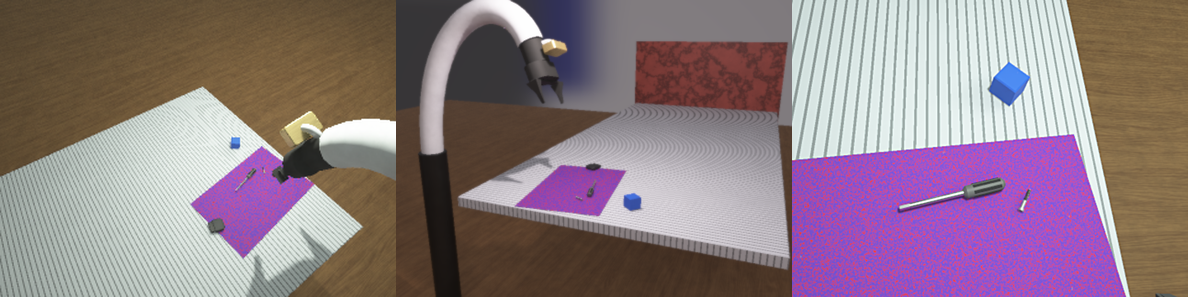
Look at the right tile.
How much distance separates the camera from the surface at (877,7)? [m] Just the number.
0.46

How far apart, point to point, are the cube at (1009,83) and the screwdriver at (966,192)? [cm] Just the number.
13

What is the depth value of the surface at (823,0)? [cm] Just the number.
45

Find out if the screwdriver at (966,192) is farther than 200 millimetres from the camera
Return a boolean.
True

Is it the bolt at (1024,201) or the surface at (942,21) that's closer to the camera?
bolt at (1024,201)

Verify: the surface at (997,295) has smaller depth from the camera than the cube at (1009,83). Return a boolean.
True

